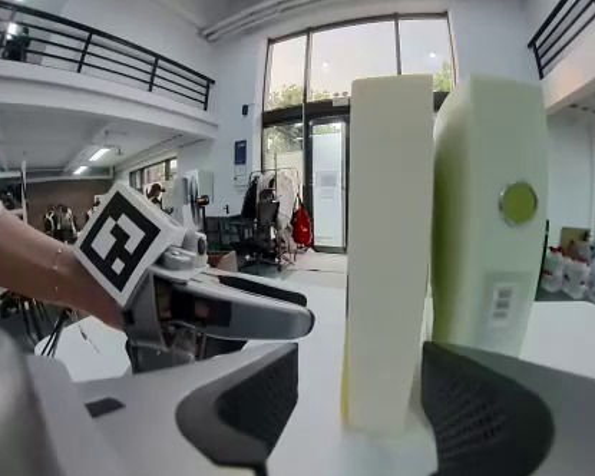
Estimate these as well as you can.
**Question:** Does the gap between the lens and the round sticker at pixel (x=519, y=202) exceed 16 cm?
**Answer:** no

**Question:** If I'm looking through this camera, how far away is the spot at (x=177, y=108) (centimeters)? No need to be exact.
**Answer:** 334 cm

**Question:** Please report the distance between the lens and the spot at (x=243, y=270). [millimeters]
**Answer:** 3026 mm

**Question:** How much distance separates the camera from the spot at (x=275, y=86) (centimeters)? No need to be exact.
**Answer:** 374 cm

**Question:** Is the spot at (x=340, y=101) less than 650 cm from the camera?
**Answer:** yes

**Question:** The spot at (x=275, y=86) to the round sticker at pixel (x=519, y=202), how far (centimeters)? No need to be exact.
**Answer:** 469 cm

